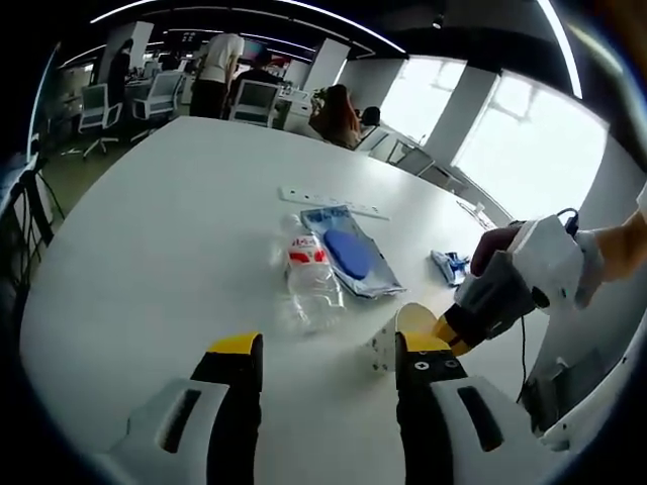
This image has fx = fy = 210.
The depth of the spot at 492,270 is 15.1 cm.
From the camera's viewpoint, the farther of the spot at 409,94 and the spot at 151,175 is the spot at 409,94.
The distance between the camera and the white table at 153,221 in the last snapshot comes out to 25.0 cm.
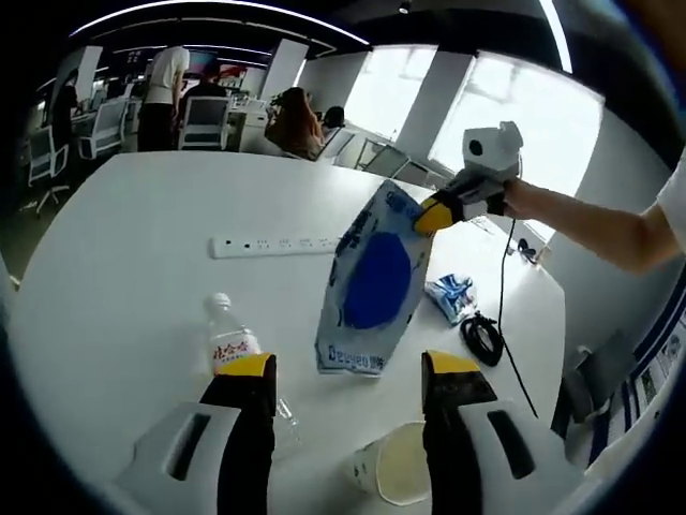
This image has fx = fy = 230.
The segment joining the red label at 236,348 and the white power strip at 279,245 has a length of 24.6 cm.
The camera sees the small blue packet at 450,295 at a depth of 40.7 cm.
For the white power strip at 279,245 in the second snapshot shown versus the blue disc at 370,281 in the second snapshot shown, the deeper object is the white power strip.
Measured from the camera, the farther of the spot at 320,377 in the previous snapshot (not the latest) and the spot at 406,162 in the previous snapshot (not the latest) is the spot at 406,162 in the previous snapshot (not the latest).
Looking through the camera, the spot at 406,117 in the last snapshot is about 268.8 cm away.
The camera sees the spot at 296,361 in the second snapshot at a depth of 23.3 cm.
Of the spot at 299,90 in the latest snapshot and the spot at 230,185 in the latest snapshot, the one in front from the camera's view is the spot at 230,185 in the latest snapshot.
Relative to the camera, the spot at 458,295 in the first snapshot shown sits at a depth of 17.4 cm.
